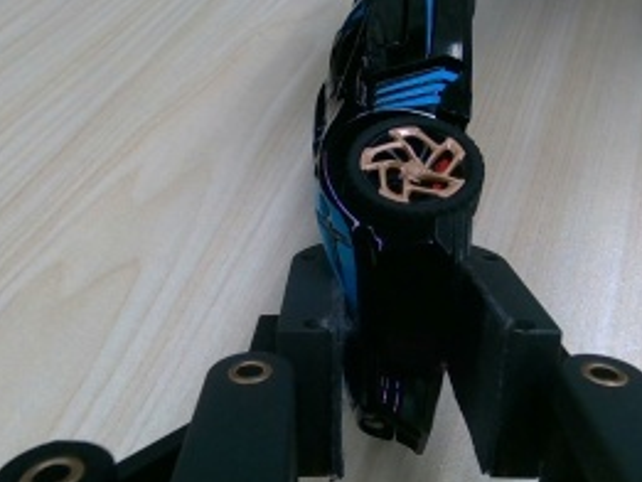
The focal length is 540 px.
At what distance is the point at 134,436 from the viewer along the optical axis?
0.423ft

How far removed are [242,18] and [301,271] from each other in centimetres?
17.3

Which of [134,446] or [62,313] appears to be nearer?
[134,446]

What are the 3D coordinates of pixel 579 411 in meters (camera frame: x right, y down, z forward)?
(0.031, 0.021, 0.063)

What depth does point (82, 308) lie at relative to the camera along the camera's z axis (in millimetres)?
152

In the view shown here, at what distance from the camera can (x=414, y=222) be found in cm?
7.8

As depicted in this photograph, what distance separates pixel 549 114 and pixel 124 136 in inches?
5.84

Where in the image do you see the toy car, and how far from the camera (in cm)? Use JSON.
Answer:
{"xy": [397, 141], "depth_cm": 8.3}

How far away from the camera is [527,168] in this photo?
16.7 cm

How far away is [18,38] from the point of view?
23.4cm

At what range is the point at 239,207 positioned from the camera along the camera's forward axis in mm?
168

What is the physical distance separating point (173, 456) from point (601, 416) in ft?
0.171

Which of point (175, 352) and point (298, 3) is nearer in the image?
point (175, 352)

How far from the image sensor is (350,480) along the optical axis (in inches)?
4.65

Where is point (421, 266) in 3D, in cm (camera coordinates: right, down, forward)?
(1.6, 0.4, 8.2)

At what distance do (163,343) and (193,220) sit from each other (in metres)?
0.041

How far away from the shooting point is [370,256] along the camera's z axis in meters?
0.082

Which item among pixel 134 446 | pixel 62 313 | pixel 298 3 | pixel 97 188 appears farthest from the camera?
pixel 298 3
